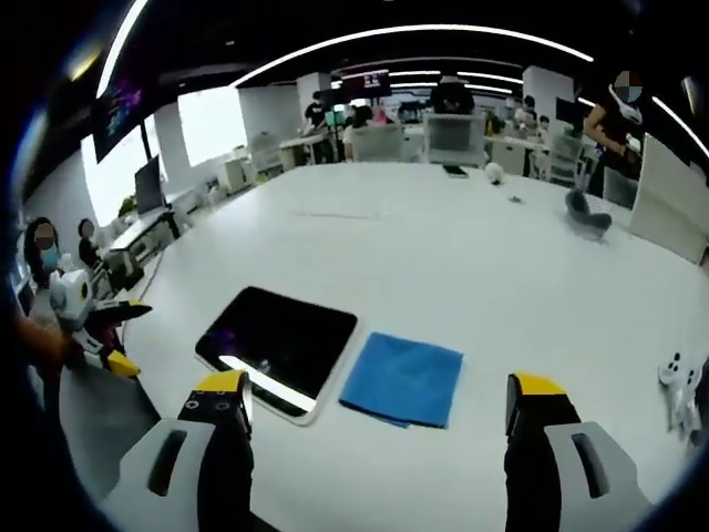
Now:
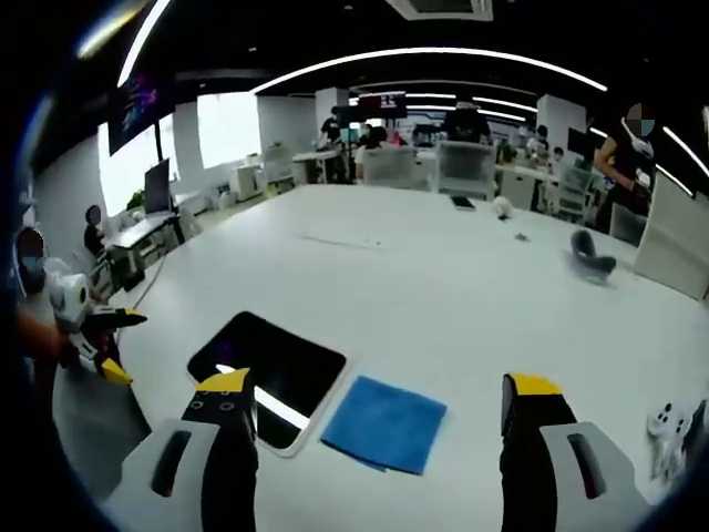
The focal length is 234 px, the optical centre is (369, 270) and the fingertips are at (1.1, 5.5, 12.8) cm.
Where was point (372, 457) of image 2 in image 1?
[393, 413]
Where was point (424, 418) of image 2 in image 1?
[442, 368]
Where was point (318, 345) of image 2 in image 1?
[327, 308]
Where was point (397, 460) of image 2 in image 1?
[418, 414]
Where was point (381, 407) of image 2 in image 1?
[397, 362]
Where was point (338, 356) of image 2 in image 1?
[349, 316]
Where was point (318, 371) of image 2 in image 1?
[330, 334]
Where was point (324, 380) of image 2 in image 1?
[336, 343]
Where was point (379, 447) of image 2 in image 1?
[399, 402]
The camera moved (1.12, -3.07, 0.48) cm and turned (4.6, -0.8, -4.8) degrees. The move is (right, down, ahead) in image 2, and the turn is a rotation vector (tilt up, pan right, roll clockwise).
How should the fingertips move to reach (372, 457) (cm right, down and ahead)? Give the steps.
Same point in image 1: (393, 413)
Lens distortion: too large to triangulate
Depth by eye ≈ 17.9 cm
Right of the camera ≈ 0.3 cm
Down from the camera ≈ 18.7 cm
Offset = (right, down, depth) − fingertips = (0.3, 18.7, 17.9) − (1.1, 5.5, 12.8) = (-0.8, 13.2, 5.1) cm
Between the fingers? no
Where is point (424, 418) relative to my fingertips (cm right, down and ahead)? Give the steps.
Same point in image 1: (442, 368)
Lens distortion: too large to triangulate
Depth by eye ≈ 21.1 cm
Right of the camera ≈ 6.0 cm
Down from the camera ≈ 16.0 cm
Offset = (right, down, depth) − fingertips = (6.0, 16.0, 21.1) − (1.1, 5.5, 12.8) = (4.9, 10.5, 8.3) cm
Between the fingers? no
